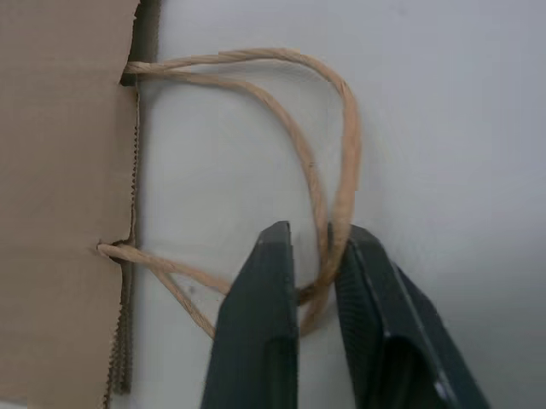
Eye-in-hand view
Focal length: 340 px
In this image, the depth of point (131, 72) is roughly 12.3 cm.
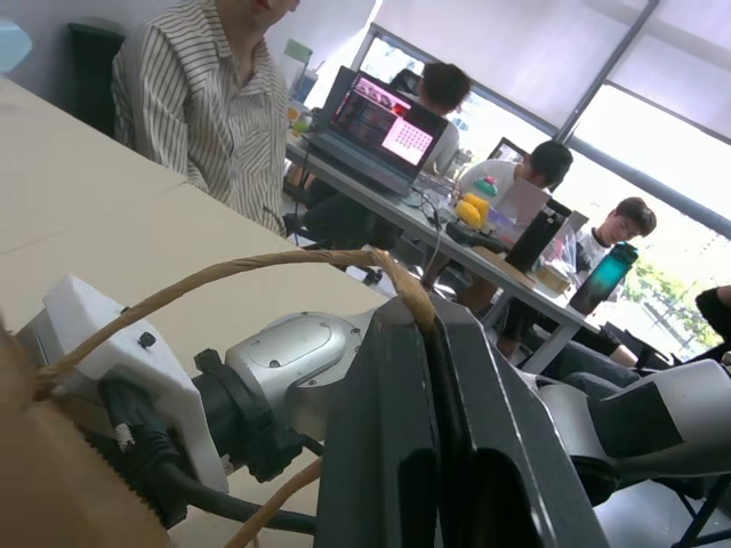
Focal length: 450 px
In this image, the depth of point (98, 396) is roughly 14.4 cm.
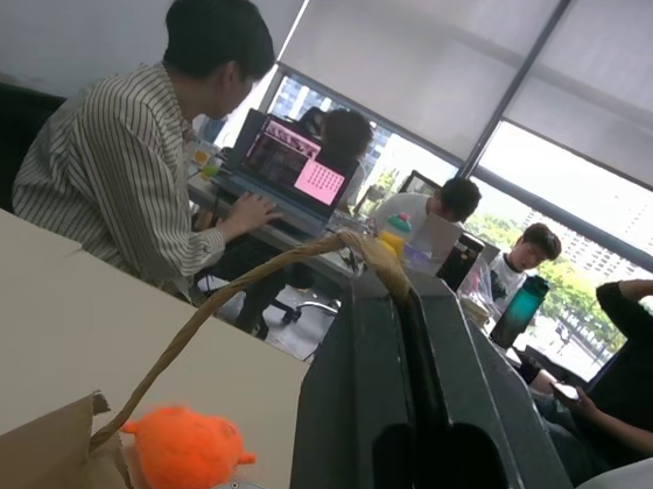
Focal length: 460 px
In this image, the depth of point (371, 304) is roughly 7.4 cm.
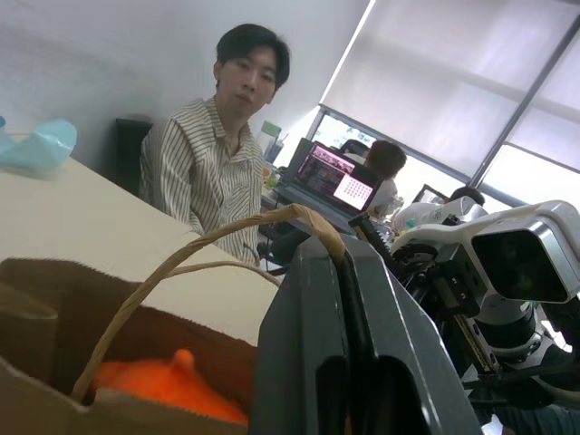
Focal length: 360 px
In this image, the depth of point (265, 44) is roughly 91.3 cm.
